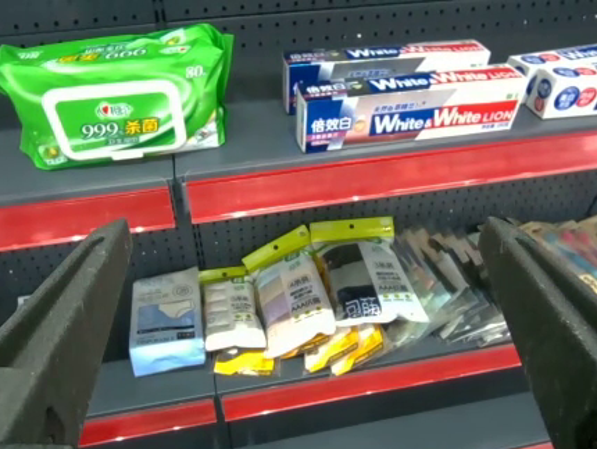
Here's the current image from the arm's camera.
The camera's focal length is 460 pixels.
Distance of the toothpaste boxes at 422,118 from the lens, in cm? 43.3 cm
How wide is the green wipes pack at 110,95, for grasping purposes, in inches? 4.2 in
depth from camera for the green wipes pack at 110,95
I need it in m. 0.383 m
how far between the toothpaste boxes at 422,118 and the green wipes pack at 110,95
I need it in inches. 11.1 in
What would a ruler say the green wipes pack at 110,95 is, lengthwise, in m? 0.181 m
